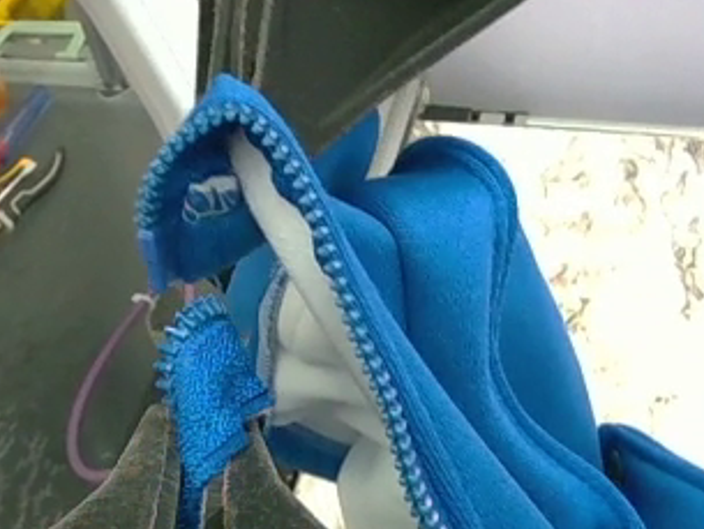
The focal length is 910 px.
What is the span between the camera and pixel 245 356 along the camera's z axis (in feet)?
0.465

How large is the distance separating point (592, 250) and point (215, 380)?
23.14 inches

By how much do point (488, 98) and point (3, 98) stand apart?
470mm

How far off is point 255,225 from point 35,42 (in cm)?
91.2

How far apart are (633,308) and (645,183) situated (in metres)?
0.124

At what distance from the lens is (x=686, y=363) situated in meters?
0.615

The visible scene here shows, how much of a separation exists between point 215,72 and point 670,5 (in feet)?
2.146

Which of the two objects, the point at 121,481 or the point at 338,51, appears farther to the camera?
the point at 338,51

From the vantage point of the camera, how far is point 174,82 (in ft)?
1.696

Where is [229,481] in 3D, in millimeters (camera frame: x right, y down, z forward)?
(-15, 26, 106)

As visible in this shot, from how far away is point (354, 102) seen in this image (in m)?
0.161

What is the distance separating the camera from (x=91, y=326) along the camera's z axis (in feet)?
2.257

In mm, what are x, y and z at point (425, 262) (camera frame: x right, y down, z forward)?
(13, 0, 168)

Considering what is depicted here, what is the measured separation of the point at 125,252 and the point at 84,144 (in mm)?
160

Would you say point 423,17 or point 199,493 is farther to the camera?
point 423,17

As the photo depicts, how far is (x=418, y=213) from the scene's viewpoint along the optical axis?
0.172 m

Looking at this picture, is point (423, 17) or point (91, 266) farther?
point (91, 266)

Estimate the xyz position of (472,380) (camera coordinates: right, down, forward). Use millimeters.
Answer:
(22, 22, 172)

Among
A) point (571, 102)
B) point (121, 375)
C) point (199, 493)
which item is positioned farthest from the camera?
point (571, 102)

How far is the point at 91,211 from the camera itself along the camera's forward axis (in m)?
0.775

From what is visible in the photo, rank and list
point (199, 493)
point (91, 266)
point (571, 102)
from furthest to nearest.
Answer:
1. point (571, 102)
2. point (91, 266)
3. point (199, 493)

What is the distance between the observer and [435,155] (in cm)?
19.2

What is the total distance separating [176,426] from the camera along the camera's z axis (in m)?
0.128
